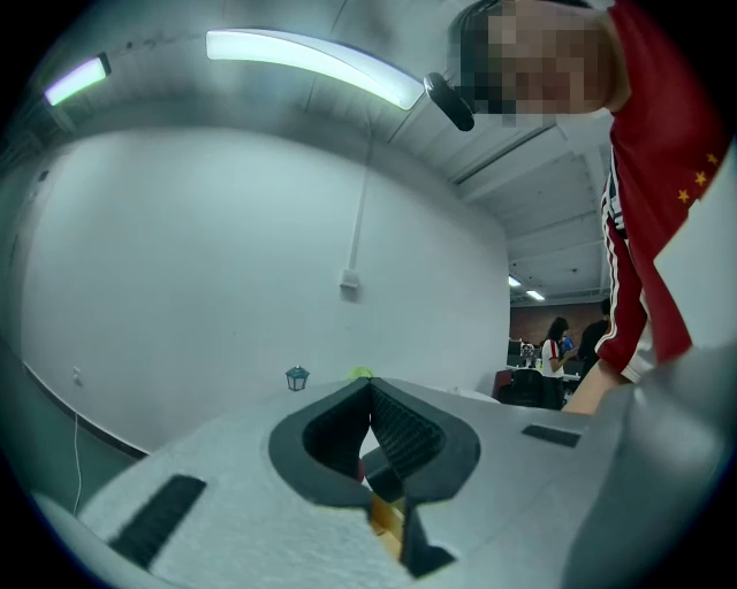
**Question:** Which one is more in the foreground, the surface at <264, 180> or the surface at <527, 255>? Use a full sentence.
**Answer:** Comparing how far the surface at <264, 180> and the surface at <527, 255> are from the camera, the nearer is the surface at <264, 180>.

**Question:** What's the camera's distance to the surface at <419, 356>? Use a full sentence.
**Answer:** The distance between the lens and the surface at <419, 356> is 112.0 centimeters.

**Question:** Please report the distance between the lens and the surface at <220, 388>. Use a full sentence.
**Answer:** Relative to the camera, the surface at <220, 388> sits at a depth of 63.0 centimeters.

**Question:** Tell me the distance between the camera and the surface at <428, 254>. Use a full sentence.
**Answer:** In this image, the depth of the surface at <428, 254> is roughly 126.0 centimeters.

